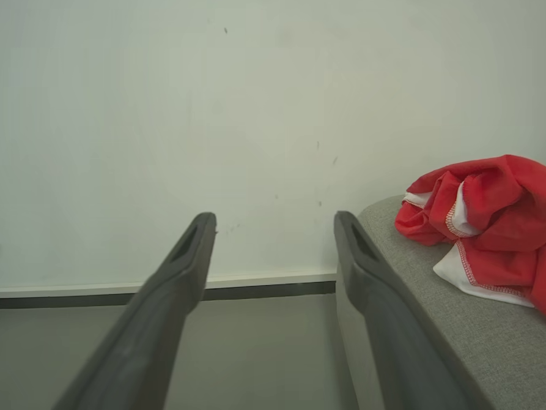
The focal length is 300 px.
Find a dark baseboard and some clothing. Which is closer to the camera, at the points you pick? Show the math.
Dark baseboard: at (267, 291), depth ≈ 74.2 cm
Clothing: at (498, 205), depth ≈ 25.1 cm
Depths: 25.1 < 74.2
Closer to the camera: clothing
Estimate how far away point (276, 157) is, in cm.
58.7
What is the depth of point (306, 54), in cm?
50.3
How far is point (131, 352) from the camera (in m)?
0.062
